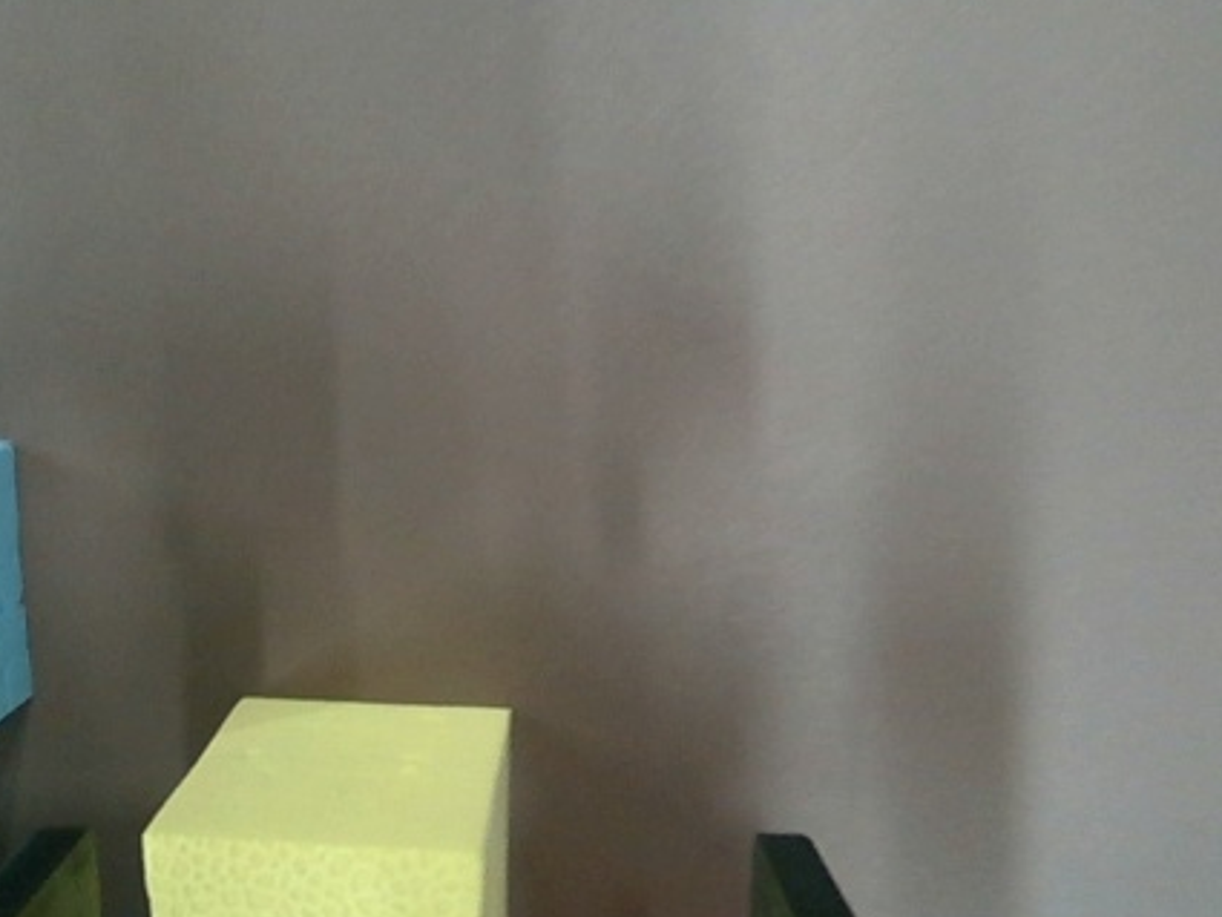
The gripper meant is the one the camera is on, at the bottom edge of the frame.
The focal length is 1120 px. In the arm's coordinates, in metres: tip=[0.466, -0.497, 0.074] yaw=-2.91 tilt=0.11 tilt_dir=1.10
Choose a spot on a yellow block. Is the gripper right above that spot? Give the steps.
Yellow block: at (329, 846)
Spot straight below the gripper: (445, 814)
Gap right in the image ≈ -0.018 m
Gap up in the image ≈ -0.001 m
Image right, in the arm's axes = (cos(yaw), sin(yaw)) = (cos(-2.91), sin(-2.91)) = (-0.973, -0.230)
Image up, in the arm's axes = (-sin(yaw), cos(yaw)) = (0.230, -0.973)
Move = gap right × image right + gap up × image up = -0.018 × (-0.973, -0.230) + (-0.001) × (0.230, -0.973) = (0.017, 0.005) m
New position = tip + move = (0.466, -0.497) + (0.017, 0.005) = (0.483, -0.492) m
Distance to move = √(0.017² + 0.005²) = 0.018 m
Lined up (within 0.02 m)? 0.018 < 0.02, so yes
